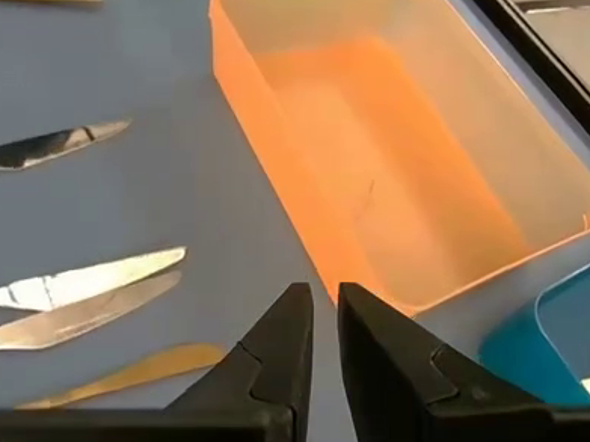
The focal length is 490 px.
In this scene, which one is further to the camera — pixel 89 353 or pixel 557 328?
pixel 557 328

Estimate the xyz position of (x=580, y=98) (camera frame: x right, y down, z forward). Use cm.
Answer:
(26.2, -11.2, 45.4)

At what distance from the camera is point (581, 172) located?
1.053 ft

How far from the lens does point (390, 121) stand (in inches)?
15.51

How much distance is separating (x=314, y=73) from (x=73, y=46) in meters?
0.182

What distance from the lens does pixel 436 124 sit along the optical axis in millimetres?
406

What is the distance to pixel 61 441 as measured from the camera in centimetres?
3.3

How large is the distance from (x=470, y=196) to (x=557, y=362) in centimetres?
15.6

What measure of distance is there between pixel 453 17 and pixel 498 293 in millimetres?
208

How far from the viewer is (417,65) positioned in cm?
41.6

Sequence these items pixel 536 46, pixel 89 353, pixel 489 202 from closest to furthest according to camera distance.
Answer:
pixel 89 353, pixel 489 202, pixel 536 46

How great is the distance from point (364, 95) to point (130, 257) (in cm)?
22.8

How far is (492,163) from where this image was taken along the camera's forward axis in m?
0.377

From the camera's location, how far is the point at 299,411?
0.063 metres

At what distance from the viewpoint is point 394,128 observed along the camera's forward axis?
1.280 feet

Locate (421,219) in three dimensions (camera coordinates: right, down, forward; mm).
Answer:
(90, -1, 350)

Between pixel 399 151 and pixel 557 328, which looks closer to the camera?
pixel 557 328

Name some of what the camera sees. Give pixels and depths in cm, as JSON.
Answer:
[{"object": "orange bin", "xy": [414, 153], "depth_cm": 38.2}]
